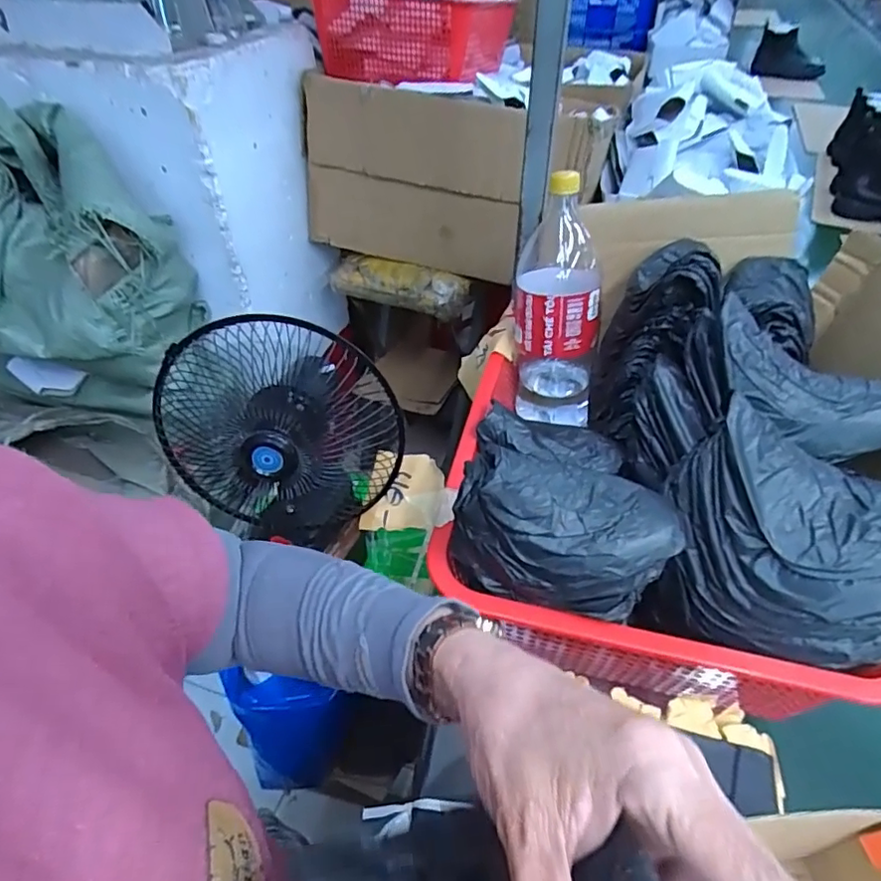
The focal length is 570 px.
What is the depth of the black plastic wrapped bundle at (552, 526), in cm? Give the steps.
Edge pixels: (459, 489), (684, 546)
Physical size ≈ 17.0 cm
Size in the image = √((684 − 459)² + (546 − 489)²) = 232 px
Depth = focal length × physical size ÷ size in the image = 570 × 17.0 ÷ 232 = 41.8 cm
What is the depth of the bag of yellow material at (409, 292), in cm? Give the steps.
Edge pixels: (335, 267), (467, 303)
Physical size ≈ 29.6 cm
Size in the image = √((467 − 335)² + (303 − 267)²) = 137 px
Depth = focal length × physical size ÷ size in the image = 570 × 29.6 ÷ 137 = 123.2 cm
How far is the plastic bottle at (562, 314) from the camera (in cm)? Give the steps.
Edge pixels: (555, 171), (555, 423)
Physical size ≈ 28.8 cm
Size in the image = 423 − 171 = 252 px
Depth = focal length × physical size ÷ size in the image = 570 × 28.8 ÷ 252 = 65.1 cm
